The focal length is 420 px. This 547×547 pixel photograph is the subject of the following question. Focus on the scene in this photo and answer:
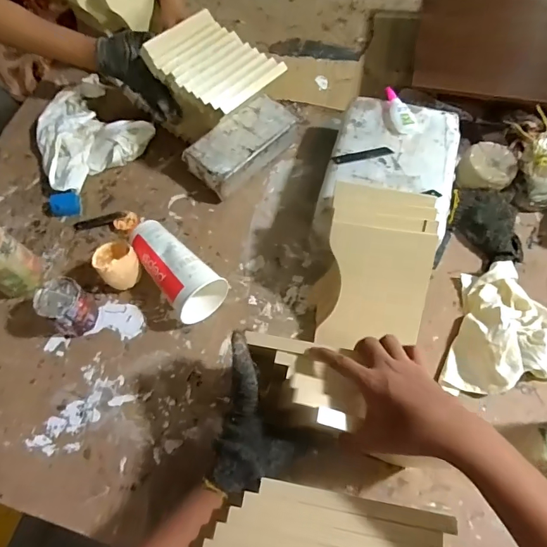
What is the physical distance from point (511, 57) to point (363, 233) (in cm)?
51.0

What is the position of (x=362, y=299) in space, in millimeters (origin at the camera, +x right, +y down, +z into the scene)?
(125, 37, 589)

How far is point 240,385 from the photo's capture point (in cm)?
46.1

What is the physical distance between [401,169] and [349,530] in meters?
0.502

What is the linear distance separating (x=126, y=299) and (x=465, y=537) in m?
0.565

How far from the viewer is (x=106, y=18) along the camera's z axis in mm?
773

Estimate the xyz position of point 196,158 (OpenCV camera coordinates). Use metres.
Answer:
(-0.132, -0.197, 0.722)

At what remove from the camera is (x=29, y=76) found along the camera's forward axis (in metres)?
0.885

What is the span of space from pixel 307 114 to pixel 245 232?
0.301 meters

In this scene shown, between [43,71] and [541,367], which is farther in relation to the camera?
[43,71]

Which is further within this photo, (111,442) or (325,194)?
(325,194)

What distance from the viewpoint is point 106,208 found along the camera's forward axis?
2.449 feet

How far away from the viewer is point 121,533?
20.64 inches

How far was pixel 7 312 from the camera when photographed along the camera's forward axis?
25.75 inches

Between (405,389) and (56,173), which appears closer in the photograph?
(405,389)

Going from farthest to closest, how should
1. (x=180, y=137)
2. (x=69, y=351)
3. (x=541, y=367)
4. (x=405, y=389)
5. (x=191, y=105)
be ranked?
(x=180, y=137)
(x=191, y=105)
(x=69, y=351)
(x=541, y=367)
(x=405, y=389)

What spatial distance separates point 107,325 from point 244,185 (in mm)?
335

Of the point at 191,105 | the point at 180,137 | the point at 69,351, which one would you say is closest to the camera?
the point at 69,351

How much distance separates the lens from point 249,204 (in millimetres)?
756

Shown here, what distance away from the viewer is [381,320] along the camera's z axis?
584mm

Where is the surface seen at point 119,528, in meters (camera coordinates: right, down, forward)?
(-0.193, 0.319, 0.526)

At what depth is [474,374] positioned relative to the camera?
590mm

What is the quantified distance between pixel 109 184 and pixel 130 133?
10.1cm
